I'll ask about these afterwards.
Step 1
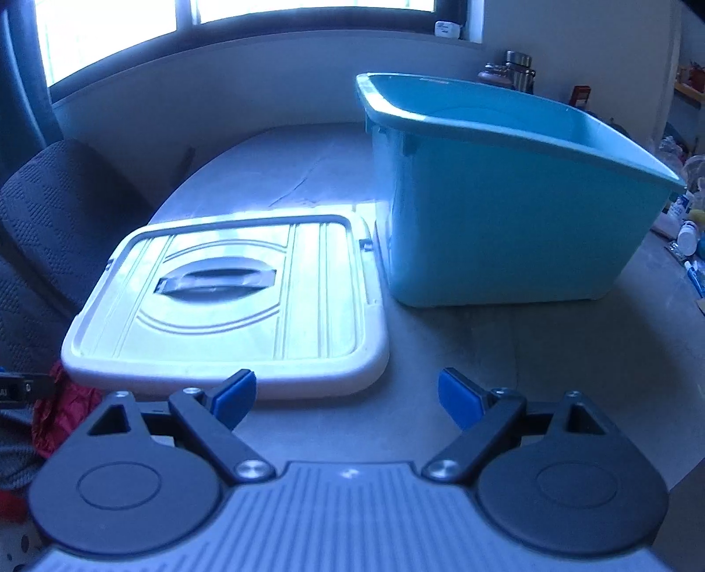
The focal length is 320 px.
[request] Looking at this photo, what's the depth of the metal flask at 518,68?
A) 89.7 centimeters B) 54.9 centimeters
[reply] B)
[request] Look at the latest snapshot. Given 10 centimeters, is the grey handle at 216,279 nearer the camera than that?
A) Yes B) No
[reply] B)
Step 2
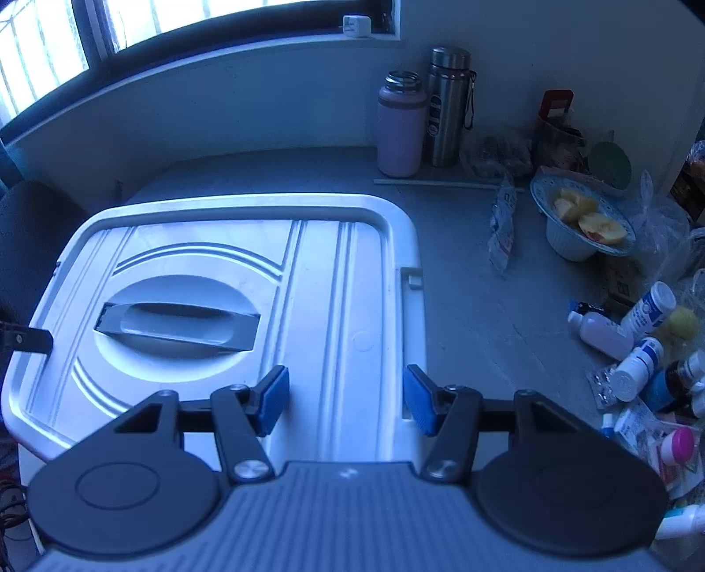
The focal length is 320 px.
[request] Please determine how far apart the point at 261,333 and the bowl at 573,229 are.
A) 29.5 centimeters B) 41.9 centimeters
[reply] B)
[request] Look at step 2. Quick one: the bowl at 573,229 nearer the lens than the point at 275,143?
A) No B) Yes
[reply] B)
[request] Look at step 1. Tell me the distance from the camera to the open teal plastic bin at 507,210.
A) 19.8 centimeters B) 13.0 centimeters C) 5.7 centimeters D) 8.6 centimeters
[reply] A)
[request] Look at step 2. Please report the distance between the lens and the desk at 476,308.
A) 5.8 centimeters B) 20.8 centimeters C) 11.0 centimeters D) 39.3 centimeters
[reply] D)
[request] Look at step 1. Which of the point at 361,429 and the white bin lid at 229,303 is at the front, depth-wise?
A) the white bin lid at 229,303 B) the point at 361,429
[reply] B)
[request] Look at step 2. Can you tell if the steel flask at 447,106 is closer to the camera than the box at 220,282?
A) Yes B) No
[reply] B)
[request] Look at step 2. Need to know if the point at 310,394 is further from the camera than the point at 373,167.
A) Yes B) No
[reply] B)
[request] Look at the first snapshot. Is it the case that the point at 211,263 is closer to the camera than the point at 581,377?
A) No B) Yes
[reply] A)
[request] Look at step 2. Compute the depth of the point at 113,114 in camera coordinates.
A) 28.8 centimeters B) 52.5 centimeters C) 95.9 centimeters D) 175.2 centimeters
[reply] B)
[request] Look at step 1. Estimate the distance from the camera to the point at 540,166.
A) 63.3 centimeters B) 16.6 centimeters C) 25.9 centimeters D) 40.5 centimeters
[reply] B)
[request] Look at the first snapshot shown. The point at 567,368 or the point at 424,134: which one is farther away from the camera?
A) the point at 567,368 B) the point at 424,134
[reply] A)
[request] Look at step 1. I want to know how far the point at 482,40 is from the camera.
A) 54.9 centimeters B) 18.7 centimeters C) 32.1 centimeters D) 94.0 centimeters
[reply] A)
